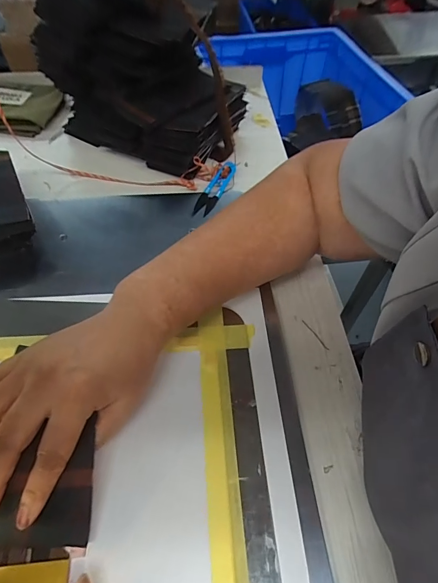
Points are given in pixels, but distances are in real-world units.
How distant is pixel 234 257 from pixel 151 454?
0.171m

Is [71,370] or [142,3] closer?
[71,370]

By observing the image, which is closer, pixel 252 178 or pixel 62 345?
pixel 62 345

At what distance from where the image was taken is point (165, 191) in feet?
1.549

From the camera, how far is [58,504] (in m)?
0.240

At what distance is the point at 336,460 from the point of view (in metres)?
0.288

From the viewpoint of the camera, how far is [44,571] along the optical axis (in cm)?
23.2

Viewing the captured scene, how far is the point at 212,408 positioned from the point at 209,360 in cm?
4.3

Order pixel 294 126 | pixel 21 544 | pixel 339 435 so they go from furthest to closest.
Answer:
pixel 294 126 > pixel 339 435 > pixel 21 544

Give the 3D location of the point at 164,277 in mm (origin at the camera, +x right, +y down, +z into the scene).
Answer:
(-43, -11, 288)

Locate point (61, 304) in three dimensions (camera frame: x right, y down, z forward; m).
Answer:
(-0.154, 0.013, 0.351)

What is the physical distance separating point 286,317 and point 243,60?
0.789 metres

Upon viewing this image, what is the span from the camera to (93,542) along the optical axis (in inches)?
9.65

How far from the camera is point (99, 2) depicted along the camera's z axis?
0.398 metres

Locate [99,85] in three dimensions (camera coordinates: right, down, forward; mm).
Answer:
(-160, -275, 481)

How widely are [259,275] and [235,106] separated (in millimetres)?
345

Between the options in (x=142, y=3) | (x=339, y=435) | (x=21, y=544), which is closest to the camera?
(x=21, y=544)

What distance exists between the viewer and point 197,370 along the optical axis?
0.320m

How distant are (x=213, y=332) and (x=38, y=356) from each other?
14.9 centimetres

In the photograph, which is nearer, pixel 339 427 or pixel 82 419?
pixel 82 419

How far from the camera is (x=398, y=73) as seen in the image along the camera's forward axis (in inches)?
68.69

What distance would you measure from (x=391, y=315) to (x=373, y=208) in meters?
0.080

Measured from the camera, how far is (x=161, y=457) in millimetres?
279
